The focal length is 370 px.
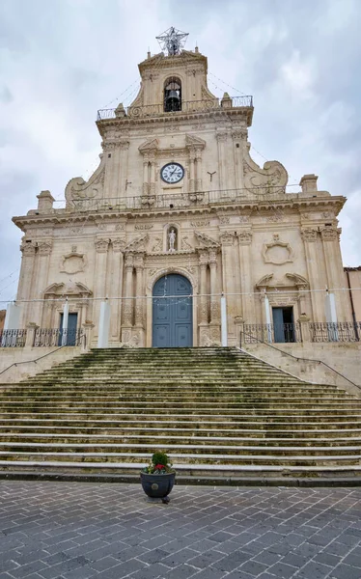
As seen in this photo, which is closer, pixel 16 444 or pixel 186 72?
pixel 16 444

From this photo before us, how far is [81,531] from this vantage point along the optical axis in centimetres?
425

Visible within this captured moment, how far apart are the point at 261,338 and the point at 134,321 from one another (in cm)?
644

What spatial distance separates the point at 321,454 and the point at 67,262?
1678 centimetres

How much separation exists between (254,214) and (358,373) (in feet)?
33.9

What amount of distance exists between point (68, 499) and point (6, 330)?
476 inches

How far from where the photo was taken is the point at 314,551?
3.76 meters

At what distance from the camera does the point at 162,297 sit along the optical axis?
1894 cm

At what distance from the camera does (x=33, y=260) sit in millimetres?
20719

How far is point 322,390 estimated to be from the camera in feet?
34.7

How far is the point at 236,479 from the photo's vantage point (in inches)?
255

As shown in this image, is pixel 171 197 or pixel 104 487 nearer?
pixel 104 487

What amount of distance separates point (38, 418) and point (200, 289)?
459 inches

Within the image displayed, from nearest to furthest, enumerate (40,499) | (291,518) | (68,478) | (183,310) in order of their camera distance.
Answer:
(291,518)
(40,499)
(68,478)
(183,310)

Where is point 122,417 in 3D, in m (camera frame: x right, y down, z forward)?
(-1.40, 3.08, 8.94)

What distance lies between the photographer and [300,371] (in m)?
12.8

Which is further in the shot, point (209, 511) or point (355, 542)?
point (209, 511)

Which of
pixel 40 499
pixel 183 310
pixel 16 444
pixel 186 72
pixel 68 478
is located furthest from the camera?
pixel 186 72

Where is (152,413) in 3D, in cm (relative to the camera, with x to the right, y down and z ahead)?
(-68, 305, 913)

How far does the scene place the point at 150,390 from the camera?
10508 mm

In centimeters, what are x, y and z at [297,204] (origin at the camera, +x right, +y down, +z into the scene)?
(610, -444, 1933)

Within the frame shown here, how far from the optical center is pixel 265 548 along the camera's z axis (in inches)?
151

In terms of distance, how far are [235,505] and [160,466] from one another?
117 centimetres
